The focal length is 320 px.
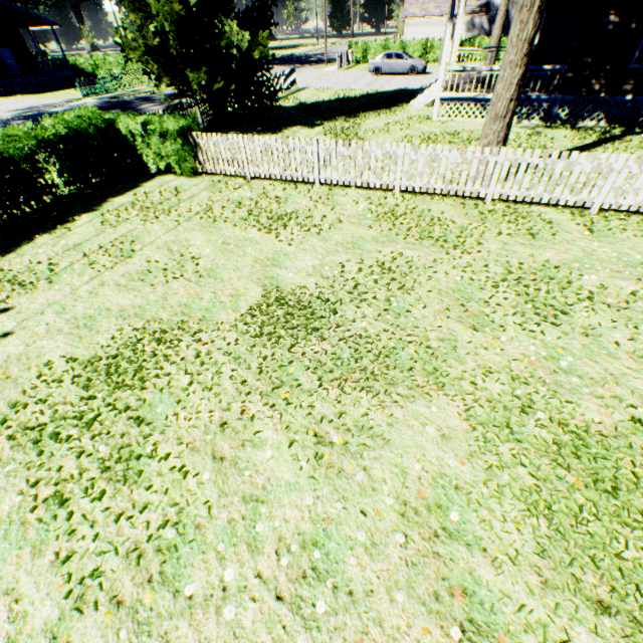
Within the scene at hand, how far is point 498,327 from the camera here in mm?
5461

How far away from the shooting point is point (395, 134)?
47.3 ft

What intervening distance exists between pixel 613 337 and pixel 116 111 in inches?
1126

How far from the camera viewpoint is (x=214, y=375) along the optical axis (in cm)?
498

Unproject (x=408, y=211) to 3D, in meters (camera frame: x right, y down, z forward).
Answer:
(2.37, -3.00, 8.78)

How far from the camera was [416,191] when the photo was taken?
9.34m

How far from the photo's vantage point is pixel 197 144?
424 inches

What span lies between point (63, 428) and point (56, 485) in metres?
0.81

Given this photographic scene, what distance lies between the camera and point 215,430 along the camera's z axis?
14.1 feet

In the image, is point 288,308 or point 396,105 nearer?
point 288,308

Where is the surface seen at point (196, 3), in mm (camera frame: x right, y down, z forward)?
(-5128, -13036, 13180)

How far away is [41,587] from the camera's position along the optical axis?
3.17 metres

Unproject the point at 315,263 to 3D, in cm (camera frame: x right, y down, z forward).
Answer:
(-12, -128, 712)

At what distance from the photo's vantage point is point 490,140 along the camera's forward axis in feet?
29.6

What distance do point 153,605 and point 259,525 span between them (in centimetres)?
112

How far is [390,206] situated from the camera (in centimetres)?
906

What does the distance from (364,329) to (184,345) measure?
3089mm

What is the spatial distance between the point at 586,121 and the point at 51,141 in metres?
20.3

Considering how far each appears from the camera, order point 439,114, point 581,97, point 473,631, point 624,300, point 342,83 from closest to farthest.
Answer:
point 473,631 < point 624,300 < point 581,97 < point 439,114 < point 342,83

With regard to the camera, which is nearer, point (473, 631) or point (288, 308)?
point (473, 631)

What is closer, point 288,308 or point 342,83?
point 288,308

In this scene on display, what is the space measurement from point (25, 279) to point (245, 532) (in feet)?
24.9

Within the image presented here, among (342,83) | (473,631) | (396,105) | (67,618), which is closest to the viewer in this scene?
(473,631)
